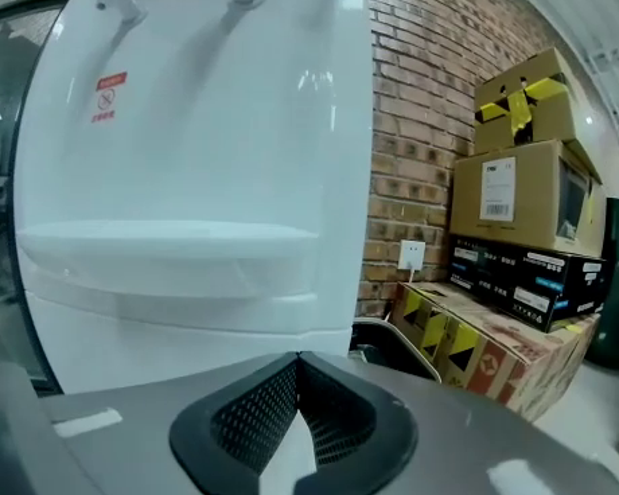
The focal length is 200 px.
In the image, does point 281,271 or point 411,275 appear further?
point 411,275

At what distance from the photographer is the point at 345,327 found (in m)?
0.123

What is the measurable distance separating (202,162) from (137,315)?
0.109 meters

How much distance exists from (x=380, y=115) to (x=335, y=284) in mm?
585

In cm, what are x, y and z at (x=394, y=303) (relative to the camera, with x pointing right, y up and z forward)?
(25.4, -16.4, 56.7)

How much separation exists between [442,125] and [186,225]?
751 millimetres

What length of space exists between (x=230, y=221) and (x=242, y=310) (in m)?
0.056

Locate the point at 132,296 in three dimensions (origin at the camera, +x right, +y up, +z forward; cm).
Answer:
(-11.1, -3.0, 10.0)

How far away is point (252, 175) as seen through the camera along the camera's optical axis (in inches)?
4.68

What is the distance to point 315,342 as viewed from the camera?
0.395 ft

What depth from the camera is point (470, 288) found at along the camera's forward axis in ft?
1.647

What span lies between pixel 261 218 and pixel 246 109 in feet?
0.238

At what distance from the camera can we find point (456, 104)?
0.528 m

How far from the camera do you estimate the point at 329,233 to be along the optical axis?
0.114 m

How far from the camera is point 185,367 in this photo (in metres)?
0.121

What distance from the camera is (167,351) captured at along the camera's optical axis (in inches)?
4.49

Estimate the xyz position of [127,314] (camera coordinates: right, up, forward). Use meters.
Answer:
(-0.120, -0.043, 0.101)

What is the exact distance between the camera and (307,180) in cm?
11.4

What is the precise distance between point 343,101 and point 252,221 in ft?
0.300

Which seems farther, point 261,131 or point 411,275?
point 411,275

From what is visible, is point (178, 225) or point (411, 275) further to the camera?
point (411, 275)
